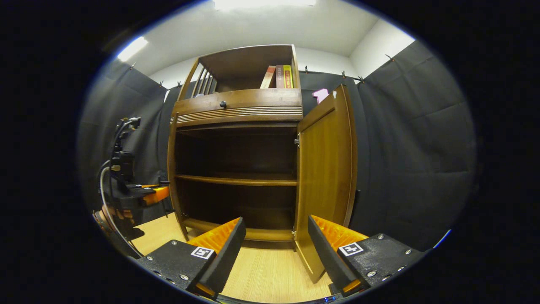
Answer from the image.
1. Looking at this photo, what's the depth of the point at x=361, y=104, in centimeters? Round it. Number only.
91
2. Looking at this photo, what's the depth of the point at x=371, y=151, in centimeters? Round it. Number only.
87
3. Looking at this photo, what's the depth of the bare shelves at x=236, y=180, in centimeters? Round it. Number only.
49
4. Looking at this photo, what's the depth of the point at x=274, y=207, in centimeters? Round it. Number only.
80
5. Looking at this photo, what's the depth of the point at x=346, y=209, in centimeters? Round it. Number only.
16
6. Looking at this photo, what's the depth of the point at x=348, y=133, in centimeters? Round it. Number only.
17
